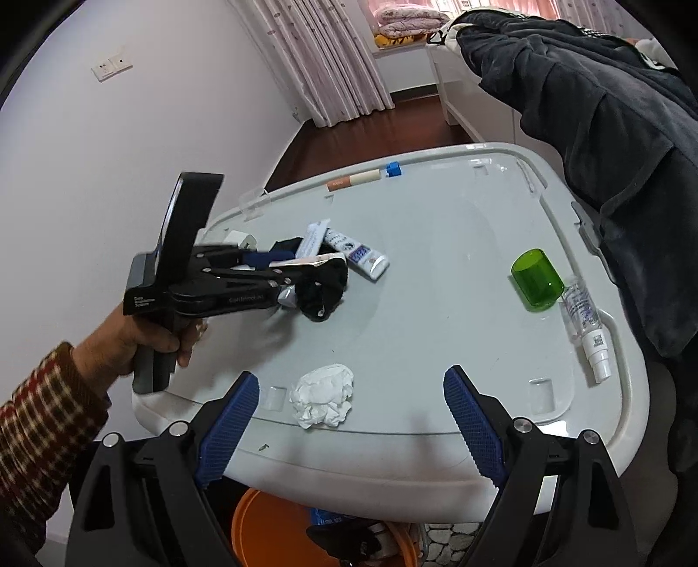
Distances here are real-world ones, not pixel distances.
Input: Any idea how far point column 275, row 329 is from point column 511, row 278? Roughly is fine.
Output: 0.24 m
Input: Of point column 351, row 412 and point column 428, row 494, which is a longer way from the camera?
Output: Point column 351, row 412
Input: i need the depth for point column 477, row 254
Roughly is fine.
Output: 0.24 m
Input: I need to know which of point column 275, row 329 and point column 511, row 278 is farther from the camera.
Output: Point column 275, row 329
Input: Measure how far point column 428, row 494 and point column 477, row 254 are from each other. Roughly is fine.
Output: 0.21 m
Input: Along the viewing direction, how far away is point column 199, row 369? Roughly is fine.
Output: 0.30 m
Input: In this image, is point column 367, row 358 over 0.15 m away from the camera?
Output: Yes
